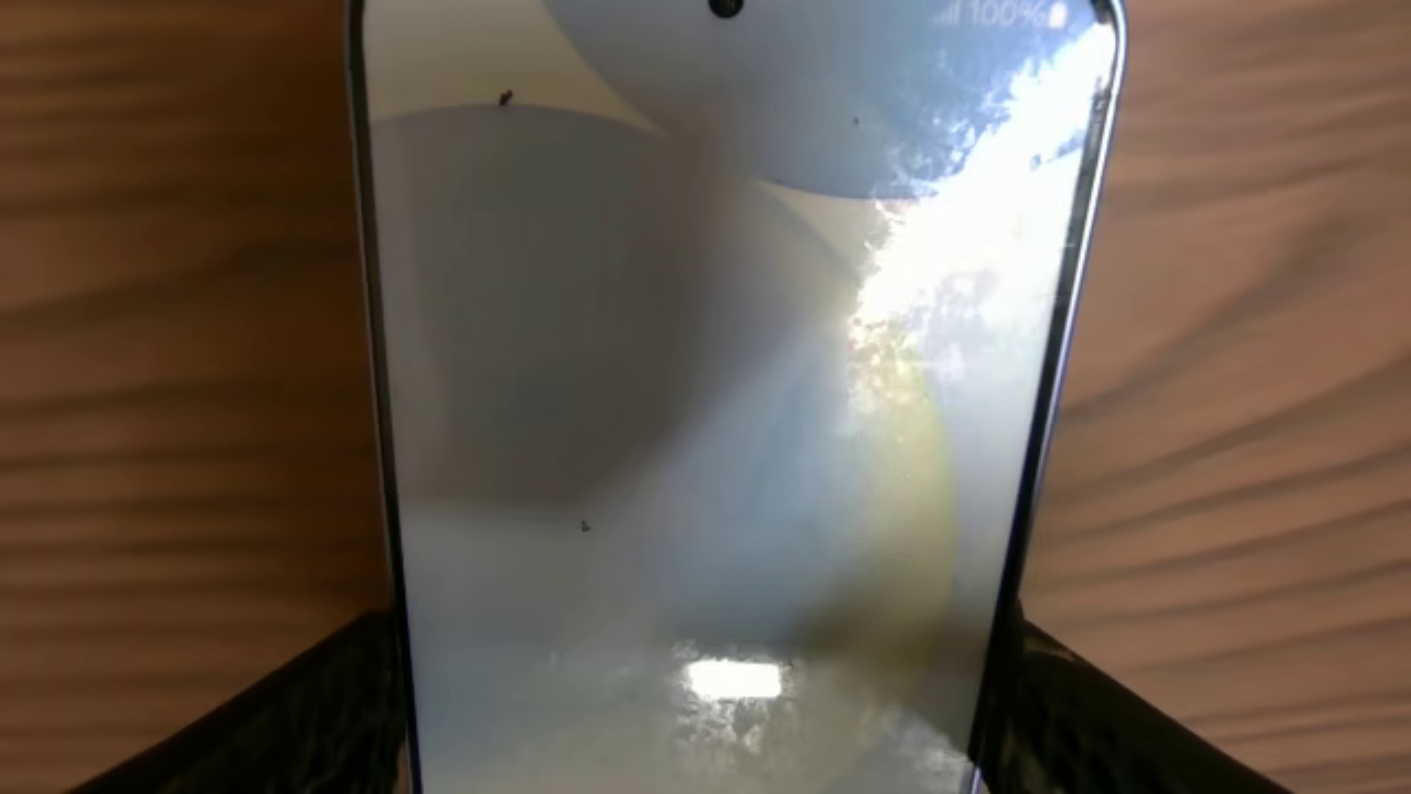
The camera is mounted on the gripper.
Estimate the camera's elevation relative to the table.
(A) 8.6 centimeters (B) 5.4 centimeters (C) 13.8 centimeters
A
